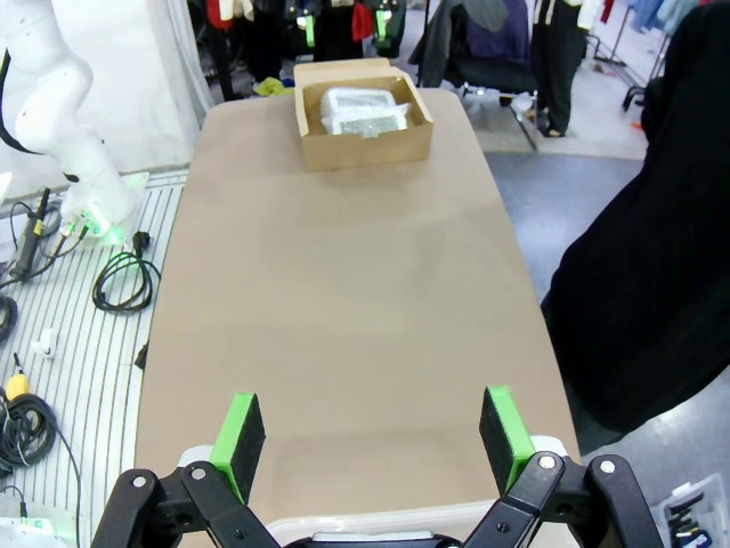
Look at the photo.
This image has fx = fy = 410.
Input: Depth reading at the spot at (556,159)?
Output: 2.211m
Input: Is the box at (365,147) nearer the camera than the spot at (340,459) is?
Output: nope
Input: What distance is the spot at (371,23) from the camera at?
Output: 1.554m
Input: Say which is more distant from the camera: the spot at (649,223) or the spot at (584,187).
Output: the spot at (584,187)
